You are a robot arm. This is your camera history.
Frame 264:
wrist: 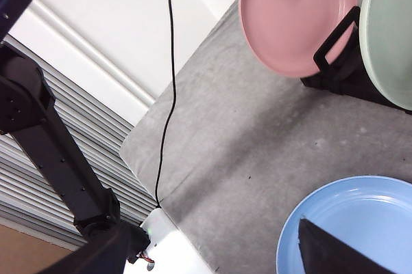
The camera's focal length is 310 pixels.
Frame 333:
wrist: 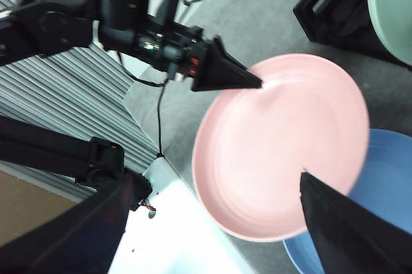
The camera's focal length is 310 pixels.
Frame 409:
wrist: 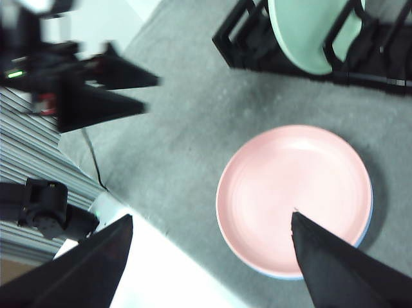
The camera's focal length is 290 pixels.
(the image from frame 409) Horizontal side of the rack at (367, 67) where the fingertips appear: left
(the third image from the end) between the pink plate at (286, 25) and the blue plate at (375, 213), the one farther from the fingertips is the pink plate.
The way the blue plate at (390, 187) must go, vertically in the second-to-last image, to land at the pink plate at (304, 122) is up.
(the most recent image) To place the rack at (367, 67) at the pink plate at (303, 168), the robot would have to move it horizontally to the left in the image.
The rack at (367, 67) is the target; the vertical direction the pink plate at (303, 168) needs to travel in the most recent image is up.
